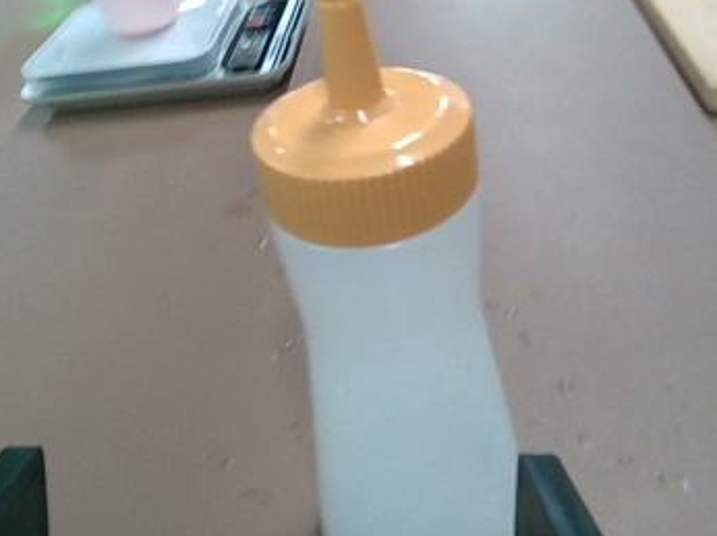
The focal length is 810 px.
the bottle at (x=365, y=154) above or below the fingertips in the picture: above
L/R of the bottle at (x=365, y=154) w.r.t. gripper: right
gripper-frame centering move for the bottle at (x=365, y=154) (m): 0.016 to the right / 0.063 up
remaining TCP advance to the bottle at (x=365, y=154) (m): 0.016
